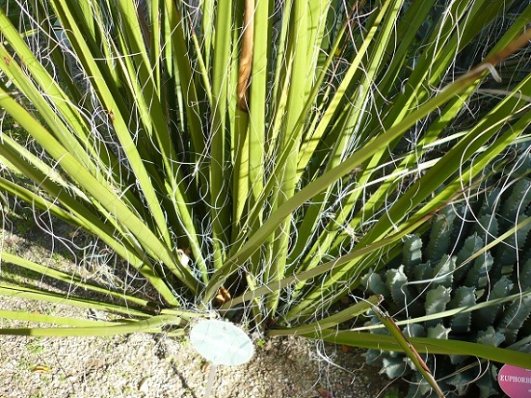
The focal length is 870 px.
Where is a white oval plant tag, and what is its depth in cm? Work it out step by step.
Position in the image: (222, 342)
Endpoints: (191, 331), (252, 353)
Apparent span = sqrt((252 - 191)^2 + (353 - 331)^2) = 65 px
Actual span ≈ 11.8 cm
Depth = focal length * actual span / apparent span = 870 * 11.8 / 65 = 157.9 cm
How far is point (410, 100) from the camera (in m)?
1.54
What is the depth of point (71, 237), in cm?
190.7
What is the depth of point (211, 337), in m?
1.57
